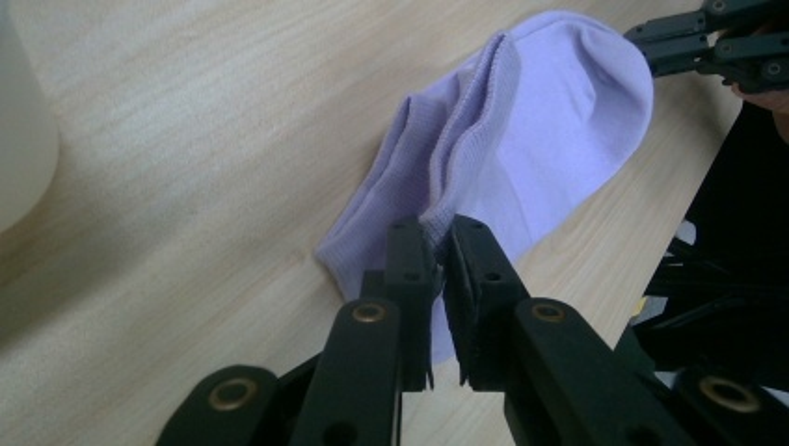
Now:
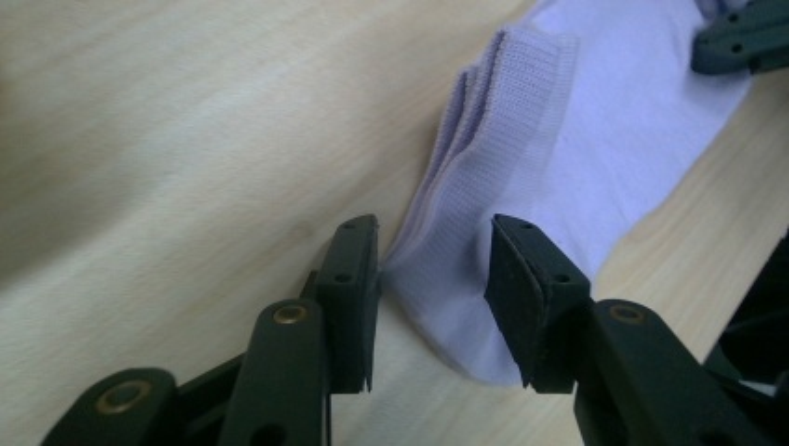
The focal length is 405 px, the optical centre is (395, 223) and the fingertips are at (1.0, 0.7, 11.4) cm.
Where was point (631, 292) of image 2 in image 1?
[557, 293]
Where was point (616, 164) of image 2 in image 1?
[523, 190]
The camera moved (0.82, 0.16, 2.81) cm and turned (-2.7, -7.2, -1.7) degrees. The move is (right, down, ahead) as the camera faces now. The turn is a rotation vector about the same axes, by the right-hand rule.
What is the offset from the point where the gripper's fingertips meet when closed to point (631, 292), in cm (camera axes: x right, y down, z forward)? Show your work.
Same point in image 1: (557, 293)
Lens distortion: small, but the parallax is too slight for a reliable depth
Estimated depth: about 15.6 cm
Right of the camera = (x - centre x) * depth / focal length = (631 - 395) * 15.6 / 405 = 9.1 cm
Down from the camera = (y - centre y) * depth / focal length = (292 - 223) * 15.6 / 405 = 2.7 cm
Offset = (right, down, depth) - fingertips = (9.1, 2.7, 15.6) - (1.0, 0.7, 11.4) = (8.1, 2.0, 4.2) cm
Between the fingers? no
